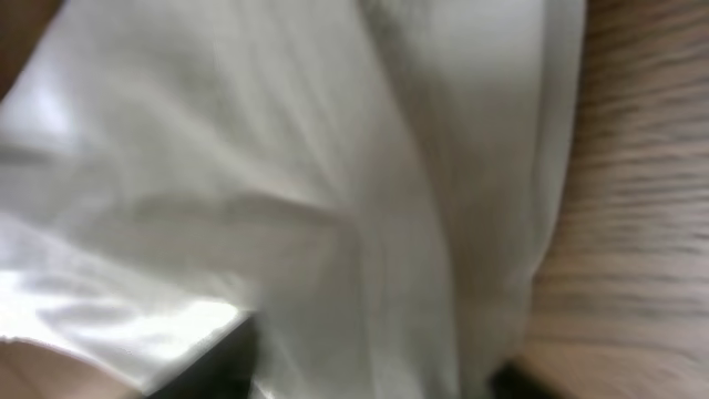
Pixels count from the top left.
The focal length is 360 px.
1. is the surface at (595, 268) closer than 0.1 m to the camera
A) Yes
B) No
A
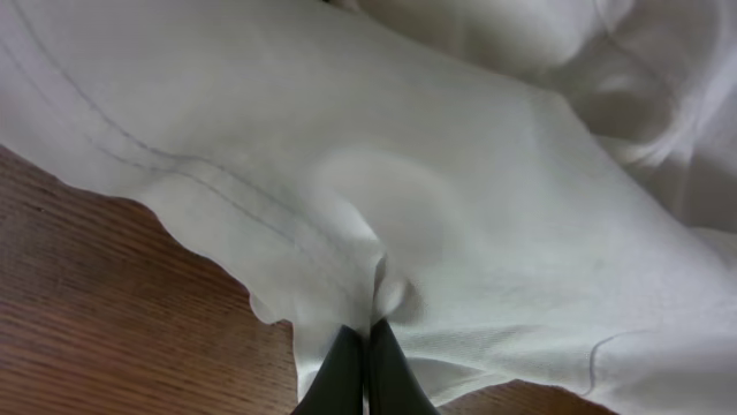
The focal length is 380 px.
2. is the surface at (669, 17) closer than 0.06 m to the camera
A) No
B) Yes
A
